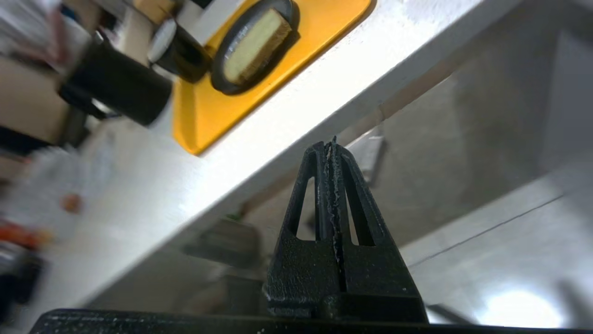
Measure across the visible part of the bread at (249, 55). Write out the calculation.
True size ≈ 13.1 cm
Edges: (228, 81), (282, 17)
Size in pixels = √((282 − 228)² + (81 − 17)²) = 84 px
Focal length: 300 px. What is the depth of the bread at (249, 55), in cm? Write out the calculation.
Distance from the camera = focal length × true size ÷ size in pixels = 300 × 13.1 ÷ 84 = 46.8 cm
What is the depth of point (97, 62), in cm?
59.5
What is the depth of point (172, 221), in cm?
50.0
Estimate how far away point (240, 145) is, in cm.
45.7
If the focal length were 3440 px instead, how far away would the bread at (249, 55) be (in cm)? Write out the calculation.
Distance from the camera = focal length × true size ÷ size in pixels = 3440 × 13.1 ÷ 84 = 536.5 cm
